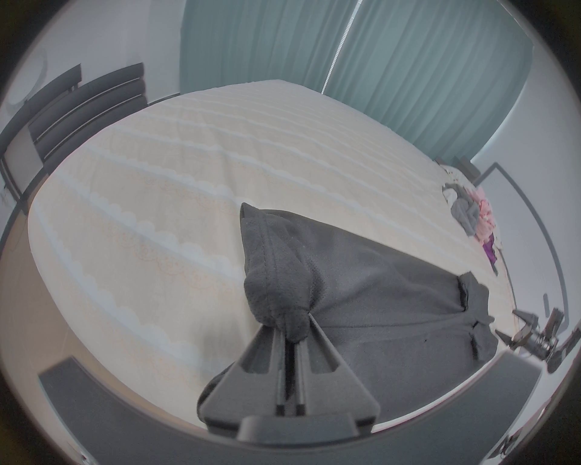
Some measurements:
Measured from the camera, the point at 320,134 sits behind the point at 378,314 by 19.7 centimeters.
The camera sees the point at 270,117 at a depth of 33.2 centimeters.
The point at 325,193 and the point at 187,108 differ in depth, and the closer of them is the point at 325,193.
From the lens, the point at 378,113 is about 109.4 centimeters away.
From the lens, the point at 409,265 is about 19.3 centimeters away.
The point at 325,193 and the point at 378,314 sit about 17.2 centimeters from each other.
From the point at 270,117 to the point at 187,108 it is 21.5 centimeters.
